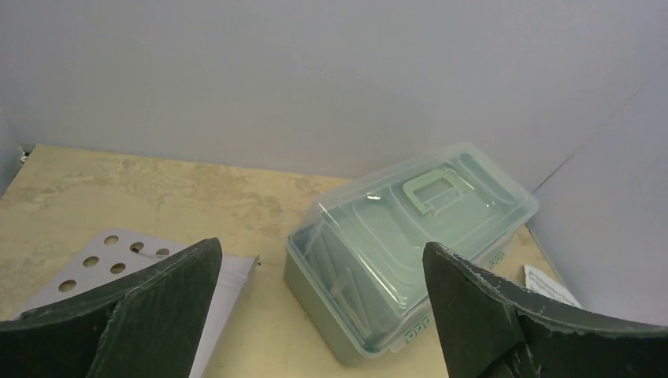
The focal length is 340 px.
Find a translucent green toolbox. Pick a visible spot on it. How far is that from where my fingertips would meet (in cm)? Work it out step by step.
Where the fingertips would meet: pixel (321, 246), depth ≈ 14.8 cm
Translucent green toolbox: pixel (443, 197), depth ≈ 52.9 cm
Ahead = object depth - fingertip depth = 52.9 - 14.8 = 38.1 cm
Right of the fingertips ≈ 17.2 cm
Down from the fingertips ≈ -1.4 cm
Total distance = sqrt(ahead^2 + right^2 + down^2) = sqrt(38.1^2 + 17.2^2 + (-1.4)^2) = 41.8 cm
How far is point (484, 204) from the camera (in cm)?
55.4
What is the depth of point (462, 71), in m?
0.64
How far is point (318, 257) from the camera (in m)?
0.47
